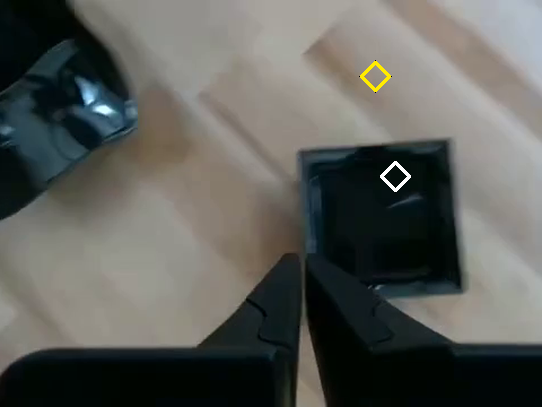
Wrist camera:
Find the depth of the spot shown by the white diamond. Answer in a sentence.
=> Judging by eye, the spot shown by the white diamond is 6.0 in from the camera.
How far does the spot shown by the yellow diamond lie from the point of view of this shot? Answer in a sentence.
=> Seen from the camera, the spot shown by the yellow diamond lies at a depth of 6.5 in.
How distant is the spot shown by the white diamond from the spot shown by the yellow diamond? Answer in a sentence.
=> Going straight from the spot shown by the yellow diamond to the spot shown by the white diamond covers 1.9 in.
